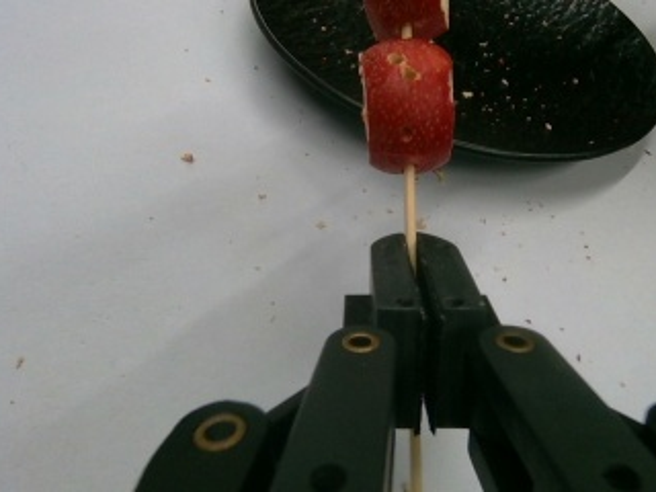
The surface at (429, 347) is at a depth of 7.9 centimetres.
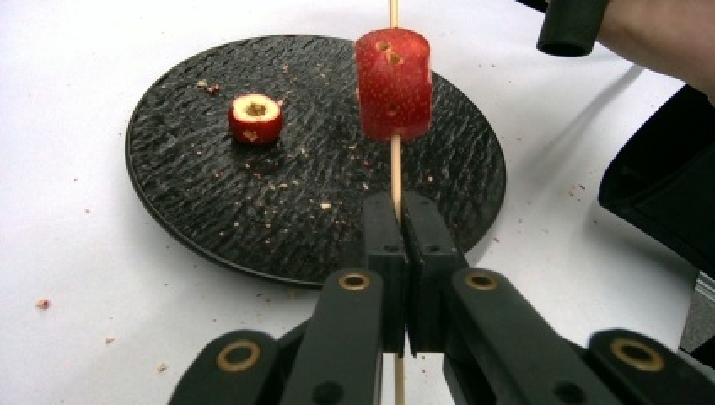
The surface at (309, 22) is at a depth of 34.0 centimetres.
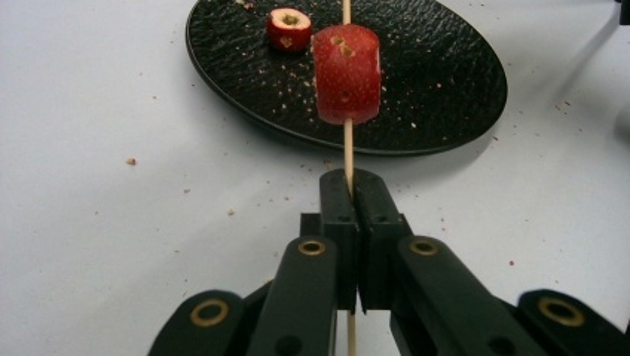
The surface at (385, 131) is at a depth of 17.1 centimetres.
